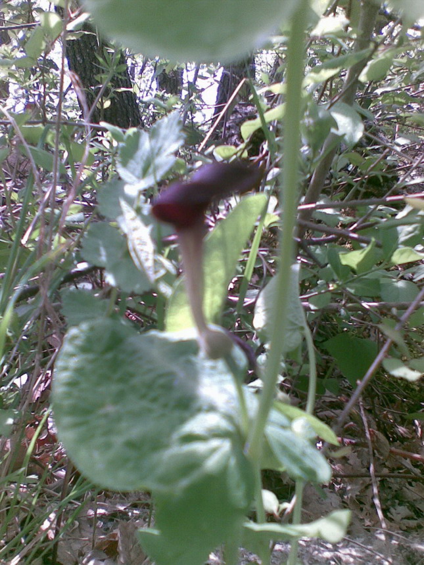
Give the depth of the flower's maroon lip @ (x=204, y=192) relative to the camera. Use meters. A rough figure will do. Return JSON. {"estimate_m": 0.15}
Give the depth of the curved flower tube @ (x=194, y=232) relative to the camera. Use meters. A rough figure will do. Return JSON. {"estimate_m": 0.15}
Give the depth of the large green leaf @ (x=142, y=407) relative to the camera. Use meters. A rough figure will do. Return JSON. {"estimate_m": 0.15}
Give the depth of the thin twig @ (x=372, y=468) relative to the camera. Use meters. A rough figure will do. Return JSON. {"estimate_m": 0.36}
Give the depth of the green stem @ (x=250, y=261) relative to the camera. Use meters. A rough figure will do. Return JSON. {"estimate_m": 0.21}
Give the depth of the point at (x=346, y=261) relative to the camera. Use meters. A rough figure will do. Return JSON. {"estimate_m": 0.29}
